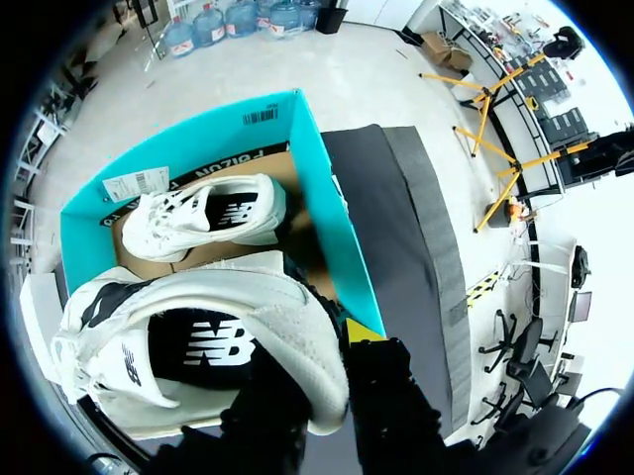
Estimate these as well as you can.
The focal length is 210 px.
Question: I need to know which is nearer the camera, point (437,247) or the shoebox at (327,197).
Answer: shoebox at (327,197)

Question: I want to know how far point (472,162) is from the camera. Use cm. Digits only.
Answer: 145.3

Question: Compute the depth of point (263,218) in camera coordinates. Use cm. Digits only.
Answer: 21.1

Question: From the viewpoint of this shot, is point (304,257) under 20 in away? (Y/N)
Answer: Y

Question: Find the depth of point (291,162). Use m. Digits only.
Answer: 0.320

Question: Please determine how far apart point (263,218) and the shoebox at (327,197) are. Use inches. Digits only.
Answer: 2.8

